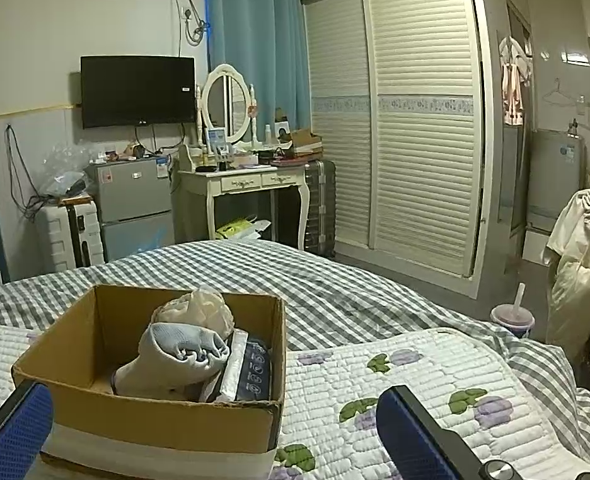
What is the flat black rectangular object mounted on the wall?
It is a television.
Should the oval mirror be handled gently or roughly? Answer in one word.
Gently
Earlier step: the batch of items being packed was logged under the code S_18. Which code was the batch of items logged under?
The code S_18
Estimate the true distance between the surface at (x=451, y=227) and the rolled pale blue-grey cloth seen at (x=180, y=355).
2269 millimeters.
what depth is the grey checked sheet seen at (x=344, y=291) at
617 millimeters.
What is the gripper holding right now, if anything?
The gripper does not appear to be holding anything.
